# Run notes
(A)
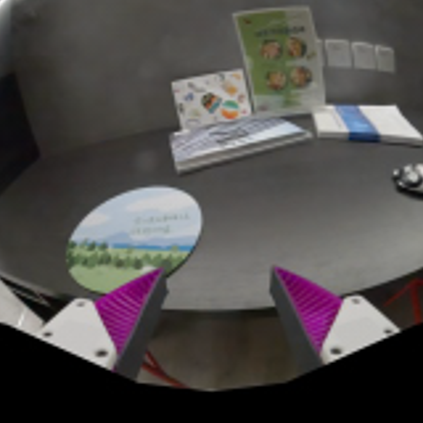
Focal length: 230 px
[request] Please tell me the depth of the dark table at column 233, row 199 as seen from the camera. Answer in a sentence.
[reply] The camera is 35.1 cm from the dark table at column 233, row 199.
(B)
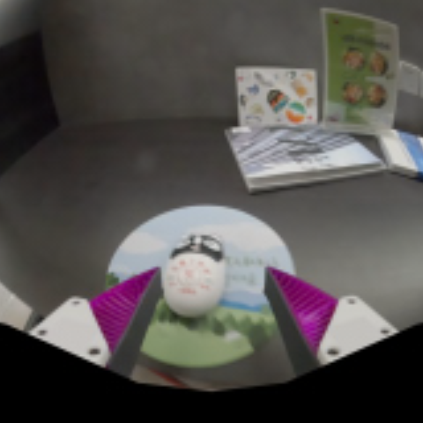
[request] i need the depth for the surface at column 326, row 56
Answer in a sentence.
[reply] The depth is 38.1 cm.
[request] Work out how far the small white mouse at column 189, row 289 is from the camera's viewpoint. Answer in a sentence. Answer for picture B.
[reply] The small white mouse at column 189, row 289 sits about 20.7 cm away.
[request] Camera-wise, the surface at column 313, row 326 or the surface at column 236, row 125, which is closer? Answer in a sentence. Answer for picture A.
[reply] The surface at column 313, row 326 is nearer the lens.
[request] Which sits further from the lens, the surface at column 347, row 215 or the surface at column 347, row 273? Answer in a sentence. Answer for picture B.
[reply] That's the surface at column 347, row 215.
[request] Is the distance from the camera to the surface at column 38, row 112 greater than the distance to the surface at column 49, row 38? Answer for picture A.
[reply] Yes.
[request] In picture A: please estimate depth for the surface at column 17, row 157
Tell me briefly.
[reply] 82.8 cm or so.
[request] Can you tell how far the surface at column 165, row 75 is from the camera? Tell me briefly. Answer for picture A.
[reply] About 60.5 cm from the camera.
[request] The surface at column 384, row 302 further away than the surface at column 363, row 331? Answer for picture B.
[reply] Yes.
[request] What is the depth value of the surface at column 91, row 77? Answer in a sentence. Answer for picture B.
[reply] That's 58.0 cm.
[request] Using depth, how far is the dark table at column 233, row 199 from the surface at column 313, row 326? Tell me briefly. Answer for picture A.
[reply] Approximately 27.4 cm.
